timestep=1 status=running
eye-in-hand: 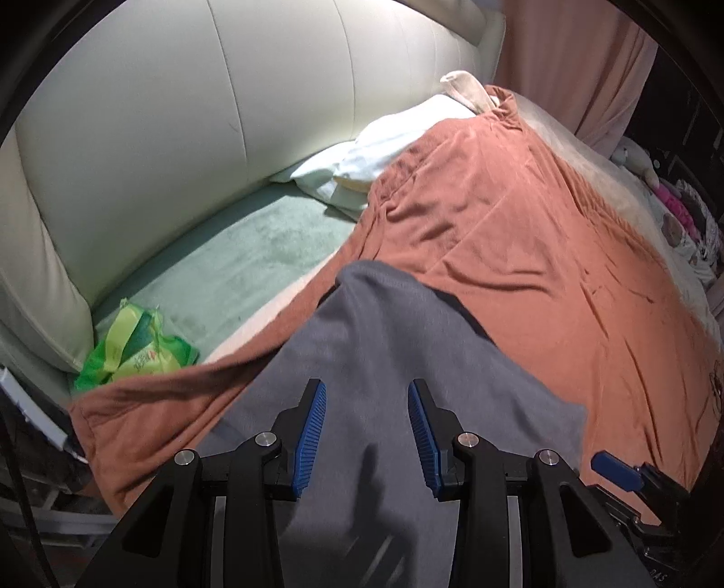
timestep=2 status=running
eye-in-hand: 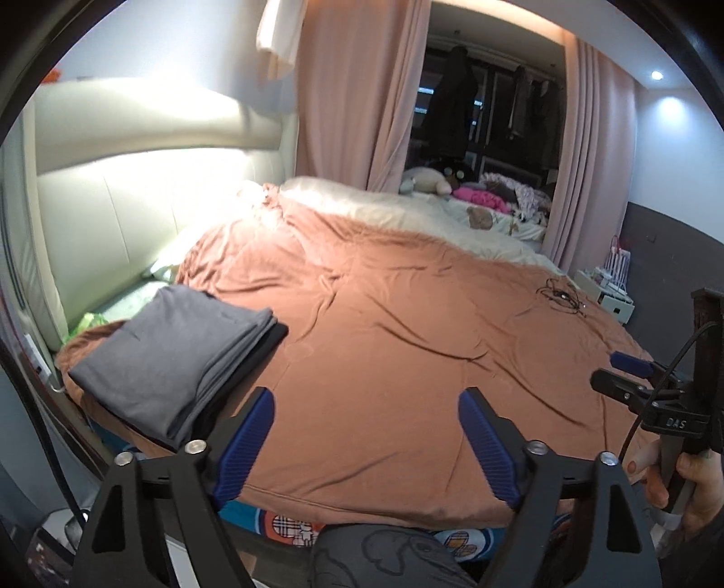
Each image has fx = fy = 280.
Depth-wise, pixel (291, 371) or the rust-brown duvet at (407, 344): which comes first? pixel (291, 371)
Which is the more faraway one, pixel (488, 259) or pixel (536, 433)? pixel (488, 259)
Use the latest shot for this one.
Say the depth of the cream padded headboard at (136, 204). 54.3 cm
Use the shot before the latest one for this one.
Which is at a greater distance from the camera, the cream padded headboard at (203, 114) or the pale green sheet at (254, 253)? the pale green sheet
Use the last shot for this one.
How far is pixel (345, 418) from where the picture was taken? 36.8 cm
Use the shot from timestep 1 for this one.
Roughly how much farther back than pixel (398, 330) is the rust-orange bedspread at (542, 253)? 14.6 cm
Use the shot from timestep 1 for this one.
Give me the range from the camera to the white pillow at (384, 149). 33.4 cm
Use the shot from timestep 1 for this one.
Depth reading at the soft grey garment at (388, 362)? 19.5 cm
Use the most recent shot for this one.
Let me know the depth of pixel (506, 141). 189.4 cm
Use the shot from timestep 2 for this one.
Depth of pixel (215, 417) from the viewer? 31.7 cm
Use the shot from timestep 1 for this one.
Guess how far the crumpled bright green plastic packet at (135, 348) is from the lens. 18.7 cm
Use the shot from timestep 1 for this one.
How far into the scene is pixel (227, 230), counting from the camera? 33.1 cm
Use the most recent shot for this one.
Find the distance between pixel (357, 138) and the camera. 148.0 cm
